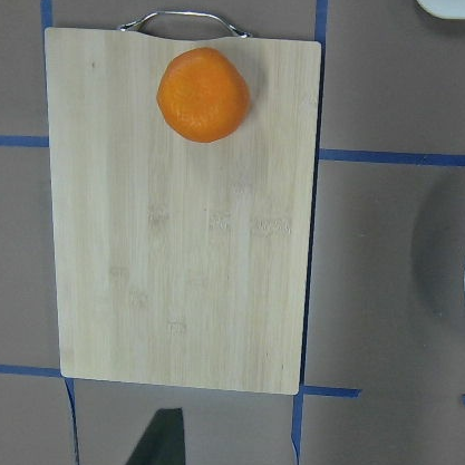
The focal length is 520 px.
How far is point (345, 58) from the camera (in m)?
0.453
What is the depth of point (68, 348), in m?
0.522
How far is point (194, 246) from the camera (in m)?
0.487
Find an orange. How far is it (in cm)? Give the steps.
Position in the image: (203, 94)
Opposite edges: (169, 63), (236, 129)
Size in the image = sqrt((236 - 169)^2 + (129 - 63)^2) = 94 px
Physical size ≈ 7.0 cm
Depth = focal length * physical size / size in the image = 520 * 7.0 / 94 = 38.7 cm
